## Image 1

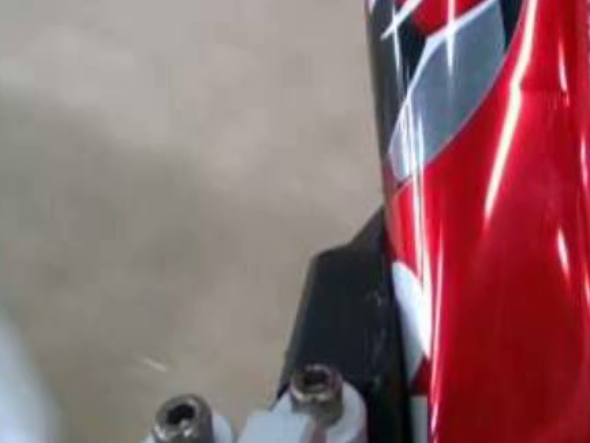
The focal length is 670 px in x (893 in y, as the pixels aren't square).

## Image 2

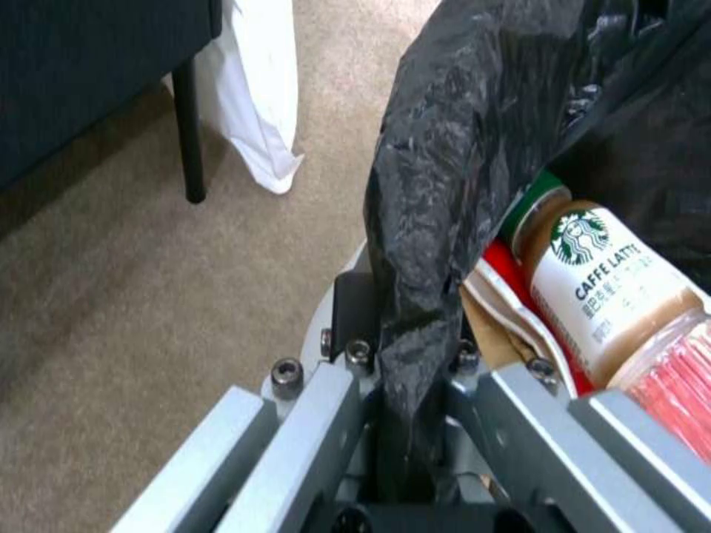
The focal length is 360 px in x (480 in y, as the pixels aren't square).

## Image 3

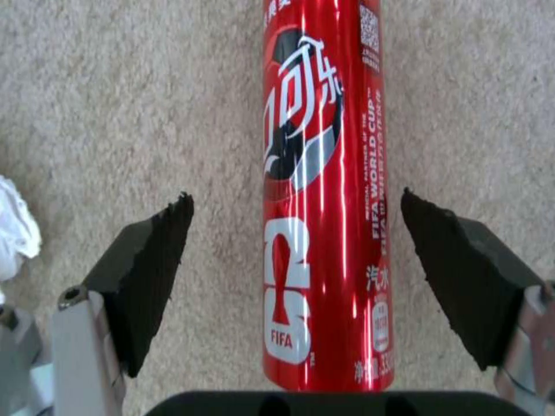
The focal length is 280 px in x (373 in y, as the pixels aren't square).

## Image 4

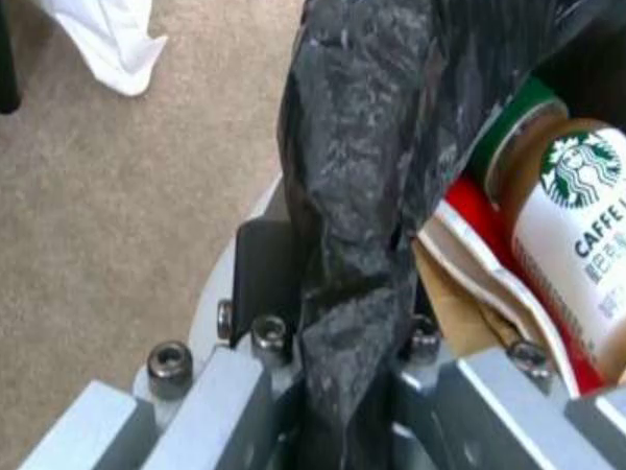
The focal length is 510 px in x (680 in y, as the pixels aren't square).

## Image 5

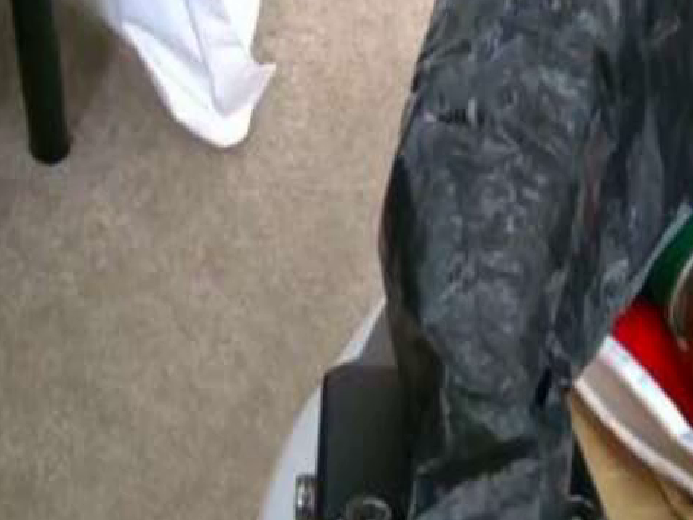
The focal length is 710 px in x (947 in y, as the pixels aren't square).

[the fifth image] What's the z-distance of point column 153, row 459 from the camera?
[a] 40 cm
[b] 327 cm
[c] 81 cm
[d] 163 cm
a
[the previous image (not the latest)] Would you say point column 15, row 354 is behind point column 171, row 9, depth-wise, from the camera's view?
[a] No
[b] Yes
a
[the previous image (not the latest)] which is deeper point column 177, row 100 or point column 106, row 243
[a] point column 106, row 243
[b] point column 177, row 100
b
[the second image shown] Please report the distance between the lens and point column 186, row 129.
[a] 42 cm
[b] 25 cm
a
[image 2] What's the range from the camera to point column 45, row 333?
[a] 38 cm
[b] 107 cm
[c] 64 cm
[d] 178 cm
a
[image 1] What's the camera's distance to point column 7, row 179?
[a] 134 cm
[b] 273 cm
a
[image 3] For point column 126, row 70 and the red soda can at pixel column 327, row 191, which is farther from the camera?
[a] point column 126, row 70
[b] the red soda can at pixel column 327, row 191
a
